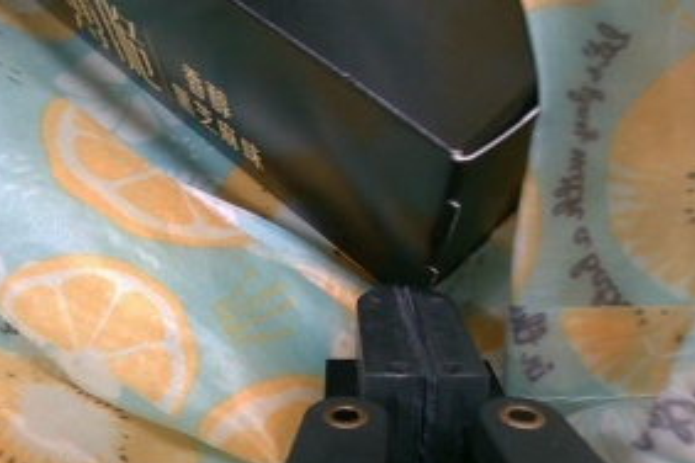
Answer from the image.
In this photo, the way the box near (x=363, y=99) must go, left or right, to reach the big printed orange slice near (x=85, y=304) is left.
The vertical direction in the picture that takes the big printed orange slice to the box near (x=363, y=99) is up.
